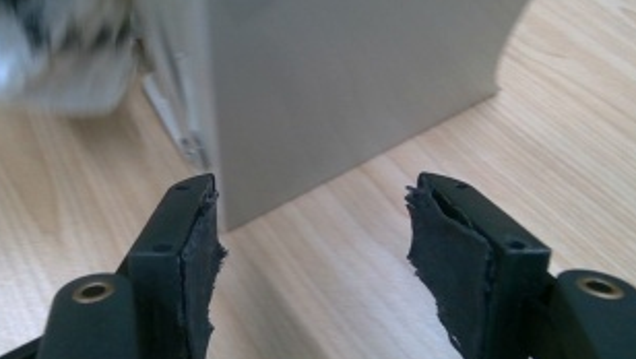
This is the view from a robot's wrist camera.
depth to the surface at (x=279, y=155) (inches): 5.7
depth to the surface at (x=537, y=314) (inches): 3.0
depth to the surface at (x=603, y=100) (inches): 8.4
depth to the surface at (x=79, y=223) (inches): 6.0
depth to the surface at (x=438, y=85) (inches): 6.7
depth to the surface at (x=199, y=223) (inches): 3.2
lens-to-surface at (x=213, y=161) distance (inches): 5.2
3D distance between the surface at (x=603, y=100) and the surface at (x=438, y=85) (inches): 3.7
